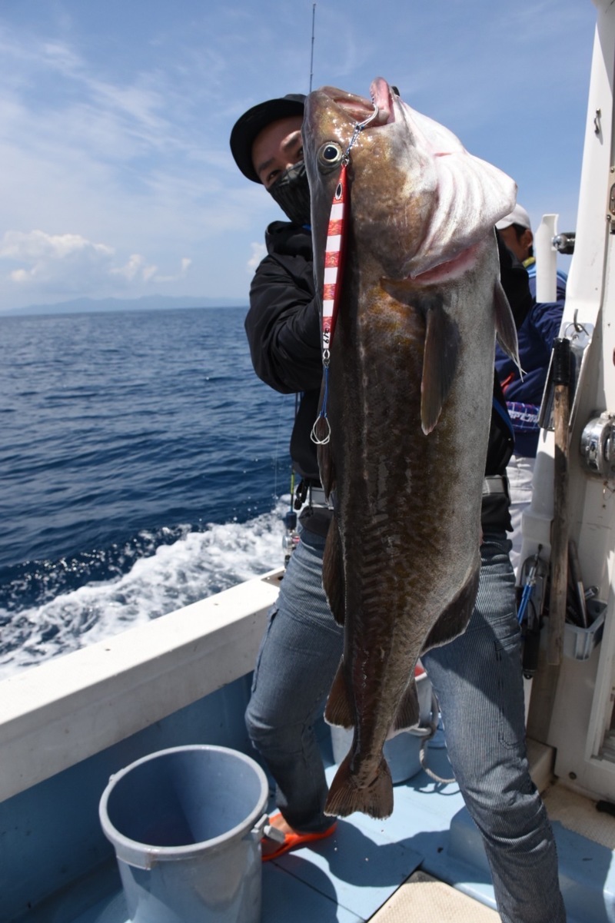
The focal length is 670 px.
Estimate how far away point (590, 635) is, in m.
2.777
